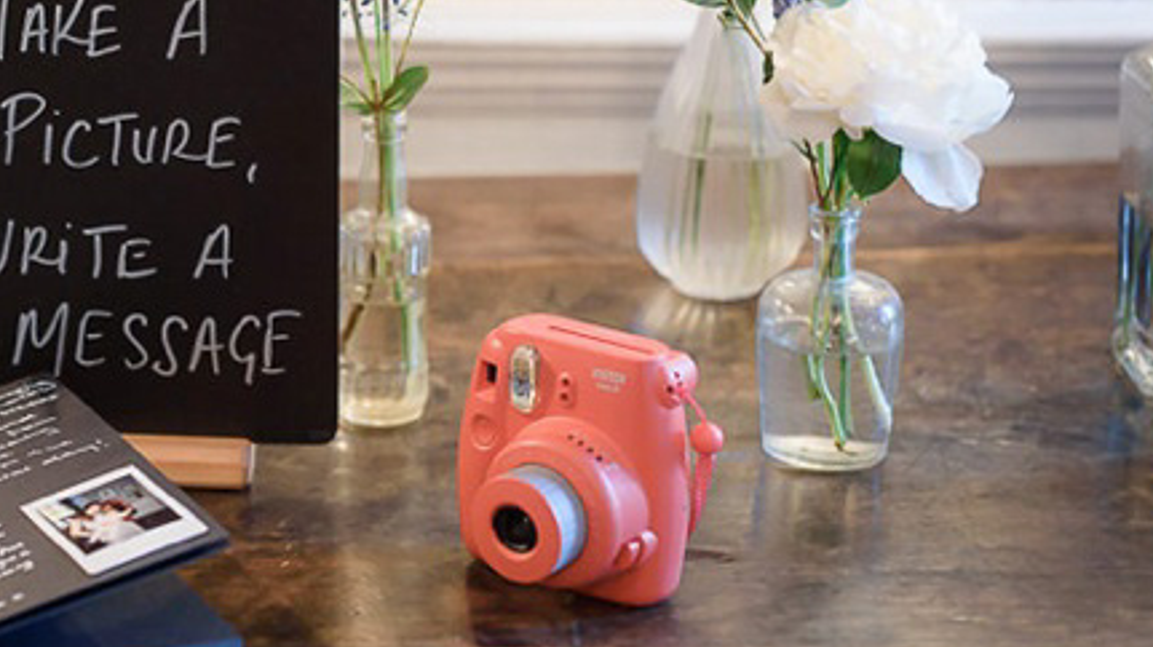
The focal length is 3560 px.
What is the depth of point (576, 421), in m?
1.49
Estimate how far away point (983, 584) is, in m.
1.50
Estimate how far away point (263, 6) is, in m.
1.55
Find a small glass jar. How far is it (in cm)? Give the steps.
Location: (383, 287)
Opposite edges: (381, 426), (386, 113)
Span in the image = √((386 − 381)² + (426 − 113)²) = 313 px
True span ≈ 14.5 cm
Depth = focal length × true span / span in the image = 3560 × 14.5 / 313 = 164.9 cm
